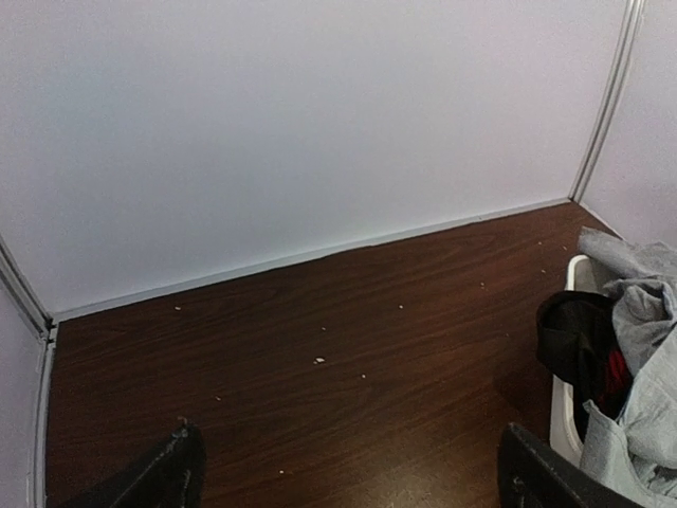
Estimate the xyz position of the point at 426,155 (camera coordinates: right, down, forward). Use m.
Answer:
(0.128, -0.177, 0.546)

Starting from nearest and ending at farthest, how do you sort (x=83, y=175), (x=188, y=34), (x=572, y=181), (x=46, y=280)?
(x=188, y=34) < (x=83, y=175) < (x=46, y=280) < (x=572, y=181)

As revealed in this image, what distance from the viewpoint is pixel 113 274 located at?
0.446 m

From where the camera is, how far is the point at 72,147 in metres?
0.321

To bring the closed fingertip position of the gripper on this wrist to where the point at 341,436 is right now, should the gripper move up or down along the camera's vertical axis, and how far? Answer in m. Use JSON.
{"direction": "down", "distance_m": 0.124}

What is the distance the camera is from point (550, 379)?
1.283 feet

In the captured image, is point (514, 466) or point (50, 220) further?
point (50, 220)

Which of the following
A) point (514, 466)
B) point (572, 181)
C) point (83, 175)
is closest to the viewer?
point (514, 466)

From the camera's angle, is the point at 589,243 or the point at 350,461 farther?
the point at 589,243

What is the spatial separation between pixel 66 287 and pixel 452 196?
2.193ft

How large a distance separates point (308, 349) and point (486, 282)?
29.5 cm

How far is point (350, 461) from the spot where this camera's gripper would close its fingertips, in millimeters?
266

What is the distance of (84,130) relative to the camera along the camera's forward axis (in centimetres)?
31.8

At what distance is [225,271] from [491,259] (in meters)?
0.431

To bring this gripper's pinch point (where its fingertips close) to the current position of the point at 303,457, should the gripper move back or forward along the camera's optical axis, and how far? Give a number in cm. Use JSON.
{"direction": "forward", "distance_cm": 22.5}

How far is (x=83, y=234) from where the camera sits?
39.0cm

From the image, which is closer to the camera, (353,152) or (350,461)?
(350,461)

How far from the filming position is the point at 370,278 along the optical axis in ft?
1.704

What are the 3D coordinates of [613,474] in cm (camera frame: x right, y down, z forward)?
(18.0, 14.2, 16.6)

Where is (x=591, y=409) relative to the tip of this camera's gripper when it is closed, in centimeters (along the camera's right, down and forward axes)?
(18.2, 5.5, 11.6)

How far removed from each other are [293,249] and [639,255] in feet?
1.662

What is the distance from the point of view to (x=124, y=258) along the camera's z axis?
440 mm

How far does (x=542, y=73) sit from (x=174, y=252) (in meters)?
0.698

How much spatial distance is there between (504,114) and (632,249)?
32.2cm

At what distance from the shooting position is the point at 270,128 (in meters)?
0.422

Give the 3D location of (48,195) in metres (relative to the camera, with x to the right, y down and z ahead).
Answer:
(-0.380, -0.088, 0.336)

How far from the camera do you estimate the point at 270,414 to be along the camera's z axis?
0.352 metres
